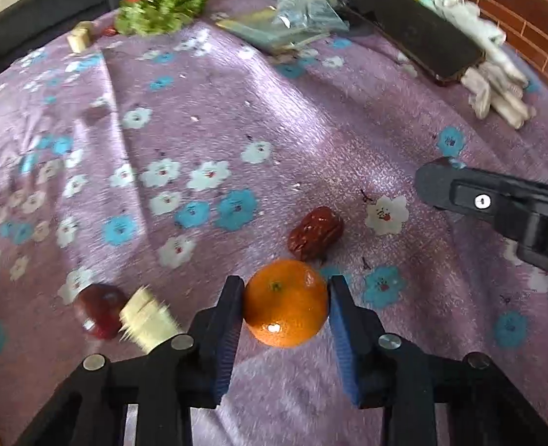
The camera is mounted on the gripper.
distance camera the purple floral cloth near (210, 112)
A. 21 cm
B. 39 cm
A.
what's the real distance the purple floral cloth near (210, 112) to the point at (71, 205)
A. 53 cm
B. 109 cm
C. 12 cm
D. 26 cm
C.
Measured from the camera, is the point at (269, 10) farther than the point at (413, 99)?
A. No
B. Yes
B.
Depth comparison between the point at (140, 2) and the point at (47, 337): which is farther?
A. the point at (140, 2)
B. the point at (47, 337)
A.
Which one is farther, camera-wise: the point at (101, 287) or the point at (397, 188)?
A. the point at (397, 188)
B. the point at (101, 287)
A.
